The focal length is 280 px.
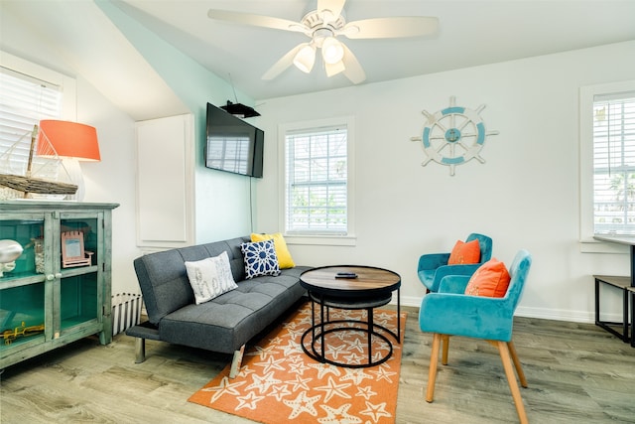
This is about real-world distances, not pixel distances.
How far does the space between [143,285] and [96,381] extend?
63cm

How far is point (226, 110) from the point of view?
3.19 meters

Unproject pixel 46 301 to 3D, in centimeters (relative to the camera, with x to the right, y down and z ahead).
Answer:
(-189, 62, 193)

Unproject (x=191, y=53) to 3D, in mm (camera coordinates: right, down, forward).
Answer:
(-1252, -1584, 2762)

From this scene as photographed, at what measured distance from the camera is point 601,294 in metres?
2.67

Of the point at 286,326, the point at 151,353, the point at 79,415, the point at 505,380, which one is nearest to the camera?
the point at 79,415

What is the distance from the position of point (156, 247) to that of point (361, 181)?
2448mm

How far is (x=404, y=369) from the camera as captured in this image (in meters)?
1.91

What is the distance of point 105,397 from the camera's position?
5.40 feet

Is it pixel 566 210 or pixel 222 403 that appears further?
pixel 566 210

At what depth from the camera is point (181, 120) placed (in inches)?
113

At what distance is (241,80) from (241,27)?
3.37 ft

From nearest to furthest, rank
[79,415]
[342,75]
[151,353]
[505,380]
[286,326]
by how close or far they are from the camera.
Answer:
[79,415] → [505,380] → [151,353] → [286,326] → [342,75]

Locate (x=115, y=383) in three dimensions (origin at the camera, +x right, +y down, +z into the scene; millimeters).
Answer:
(-1293, 1099, 1772)

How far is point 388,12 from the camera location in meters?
2.16

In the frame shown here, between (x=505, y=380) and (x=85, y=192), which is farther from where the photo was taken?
(x=85, y=192)

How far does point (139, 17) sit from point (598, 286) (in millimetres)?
4657

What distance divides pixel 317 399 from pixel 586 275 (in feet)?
9.48

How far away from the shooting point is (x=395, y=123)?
3279 millimetres

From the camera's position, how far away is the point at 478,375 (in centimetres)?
183

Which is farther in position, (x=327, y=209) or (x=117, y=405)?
(x=327, y=209)

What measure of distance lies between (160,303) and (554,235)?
363cm

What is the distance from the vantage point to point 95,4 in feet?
6.50
